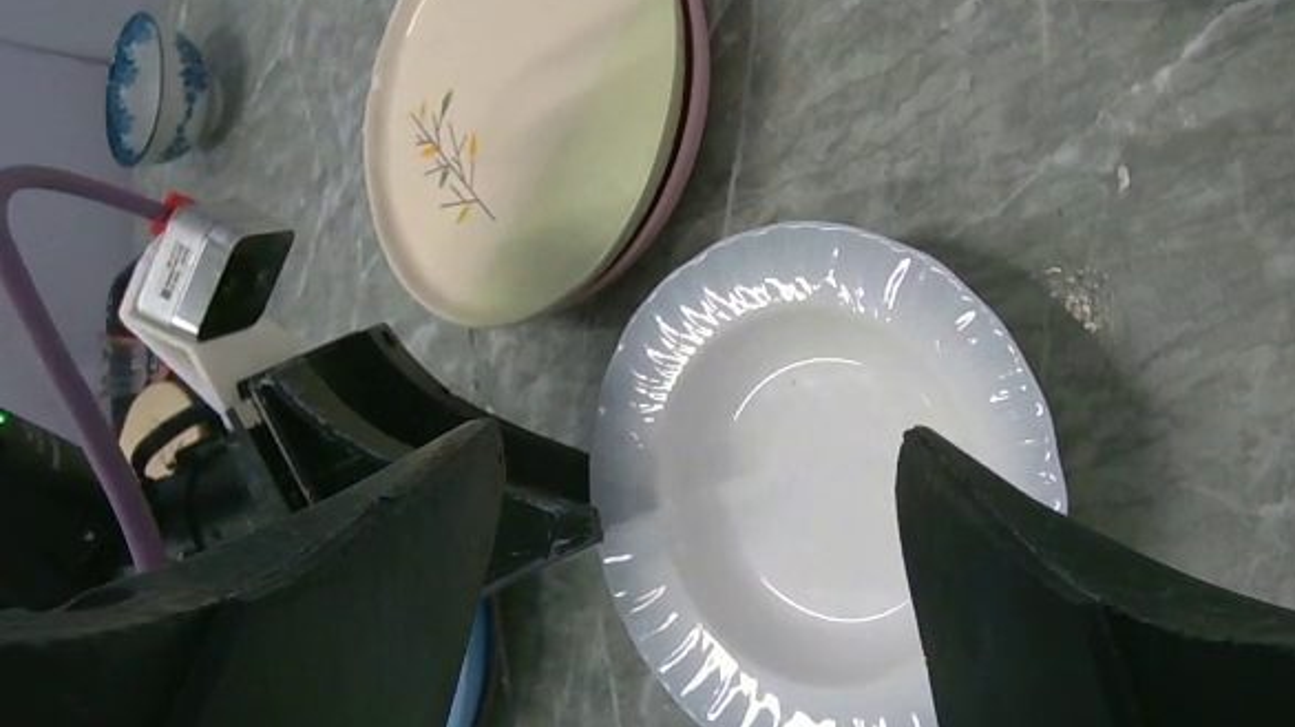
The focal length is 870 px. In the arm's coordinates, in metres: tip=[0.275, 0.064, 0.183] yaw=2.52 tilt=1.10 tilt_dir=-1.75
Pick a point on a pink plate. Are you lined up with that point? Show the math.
Pink plate: at (699, 40)
Spot straight below the gripper: (998, 421)
Gap right in the picture ≈ -0.127 m
Gap up in the picture ≈ 0.148 m
Picture right, in the arm's axes = (cos(yaw), sin(yaw)) = (cos(2.52), sin(2.52)) = (-0.813, 0.582)
Picture up, in the arm's axes = (-sin(yaw), cos(yaw)) = (-0.582, -0.813)
Move = gap right × picture right + gap up × picture up = -0.127 × (-0.813, 0.582) + 0.148 × (-0.582, -0.813) = (0.017, -0.194) m
Goal = tip + move = (0.275, 0.064) + (0.017, -0.194) = (0.292, -0.130) m
Distance to move = √(0.017² + (-0.194)²) = 0.195 m
Lined up (within 0.02 m)? 0.195 ≥ 0.02, so no
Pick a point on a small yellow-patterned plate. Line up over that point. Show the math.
Small yellow-patterned plate: at (522, 109)
Spot straight below the gripper: (998, 421)
Gap right in the picture ≈ -0.220 m
Gap up in the picture ≈ 0.135 m
Picture right, in the arm's axes = (cos(yaw), sin(yaw)) = (cos(2.52), sin(2.52)) = (-0.813, 0.582)
Picture up, in the arm's axes = (-sin(yaw), cos(yaw)) = (-0.582, -0.813)
Move = gap right × picture right + gap up × picture up = -0.220 × (-0.813, 0.582) + 0.135 × (-0.582, -0.813) = (0.100, -0.238) m
Goal = tip + move = (0.275, 0.064) + (0.100, -0.238) = (0.375, -0.174) m
Distance to move = √(0.100² + (-0.238)²) = 0.258 m
Lined up before moving (within 0.02 m)? 0.258 ≥ 0.02, so no
